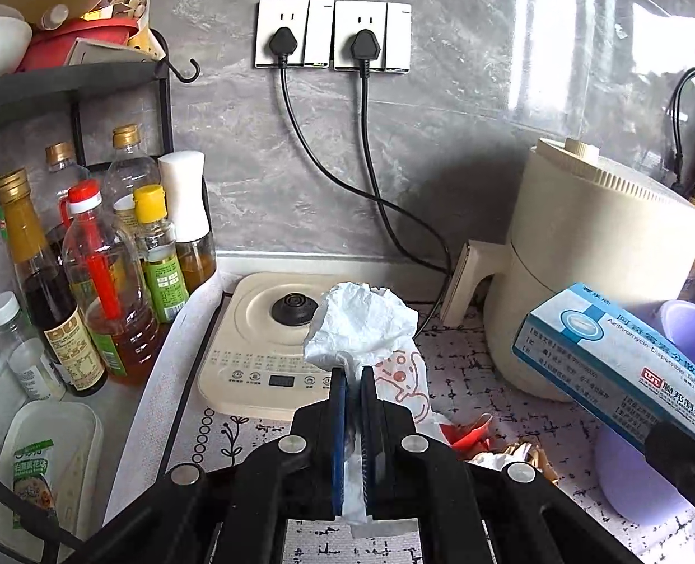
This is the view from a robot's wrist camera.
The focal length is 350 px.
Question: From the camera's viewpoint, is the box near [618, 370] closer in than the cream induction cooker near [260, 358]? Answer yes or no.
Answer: Yes

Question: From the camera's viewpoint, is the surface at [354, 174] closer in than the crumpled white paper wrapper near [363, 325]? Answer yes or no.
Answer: No

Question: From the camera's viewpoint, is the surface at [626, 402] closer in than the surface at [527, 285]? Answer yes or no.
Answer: Yes

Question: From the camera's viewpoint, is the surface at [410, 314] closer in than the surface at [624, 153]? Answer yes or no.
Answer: Yes

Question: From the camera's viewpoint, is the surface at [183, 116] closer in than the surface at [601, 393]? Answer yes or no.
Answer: No

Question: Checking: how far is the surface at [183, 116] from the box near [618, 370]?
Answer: Looks like 0.477 metres.

